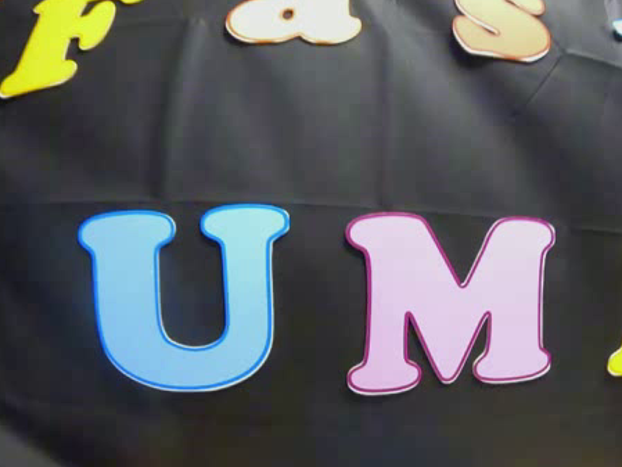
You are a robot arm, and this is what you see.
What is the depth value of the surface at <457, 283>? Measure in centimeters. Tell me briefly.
Depth: 66.7 centimetres.
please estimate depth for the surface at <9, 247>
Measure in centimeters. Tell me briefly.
Depth: 65.4 centimetres.
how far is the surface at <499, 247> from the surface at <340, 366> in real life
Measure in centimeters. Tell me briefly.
Looks like 33.3 centimetres.
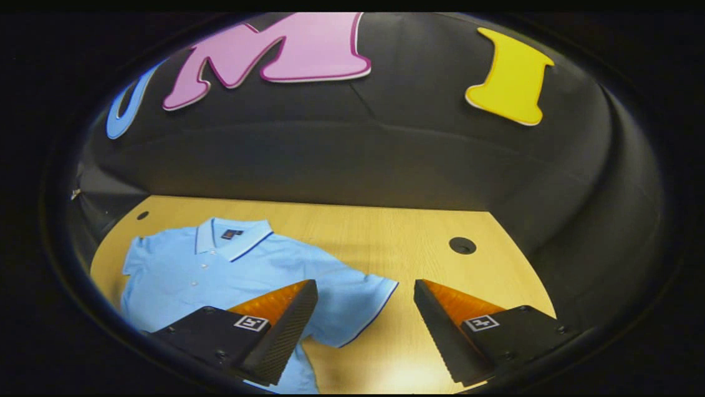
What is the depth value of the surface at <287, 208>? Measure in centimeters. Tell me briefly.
Depth: 42.0 centimetres.
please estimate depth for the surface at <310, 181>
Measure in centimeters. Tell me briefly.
Depth: 39.1 centimetres.
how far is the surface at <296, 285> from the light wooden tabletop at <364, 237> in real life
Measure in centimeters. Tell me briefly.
Looks like 22.6 centimetres.
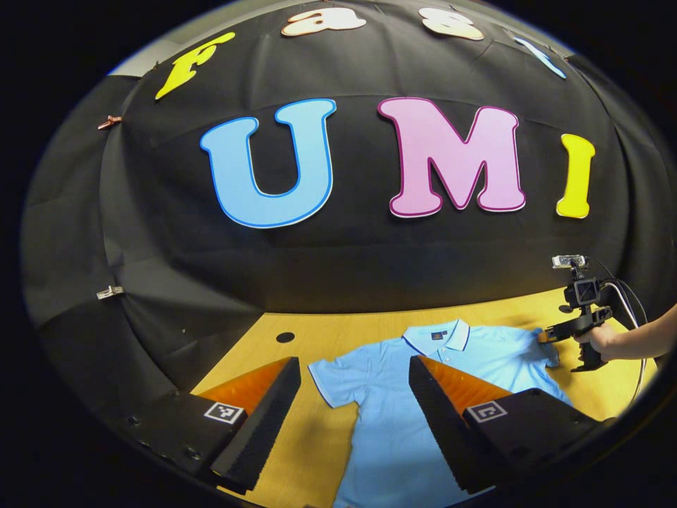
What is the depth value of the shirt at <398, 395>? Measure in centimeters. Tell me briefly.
Depth: 31.6 centimetres.
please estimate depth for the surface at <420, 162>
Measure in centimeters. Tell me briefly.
Depth: 41.3 centimetres.
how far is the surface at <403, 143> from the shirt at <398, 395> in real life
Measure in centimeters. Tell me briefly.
Looks like 54.7 centimetres.
